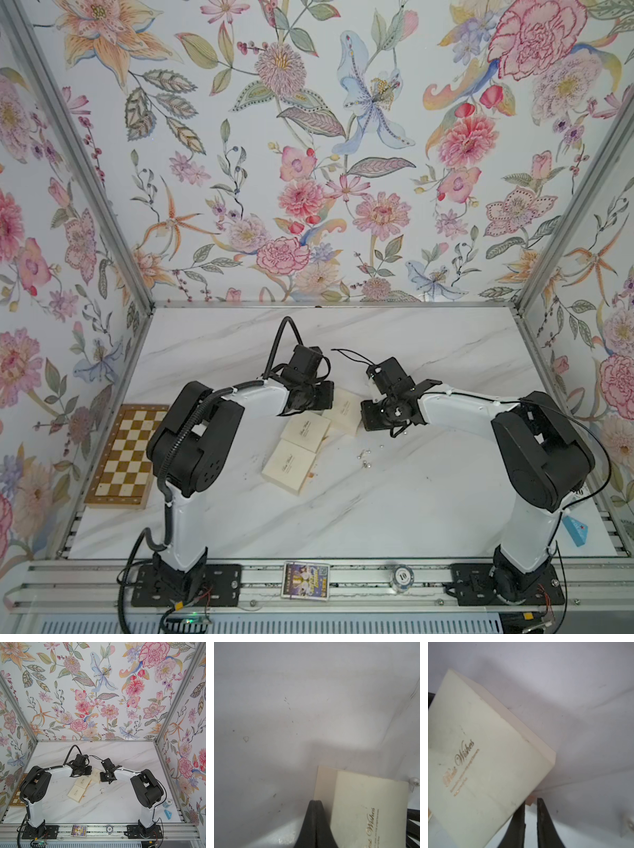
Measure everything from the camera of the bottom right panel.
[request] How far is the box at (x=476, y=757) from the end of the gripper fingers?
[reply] About 2.3 in straight-line.
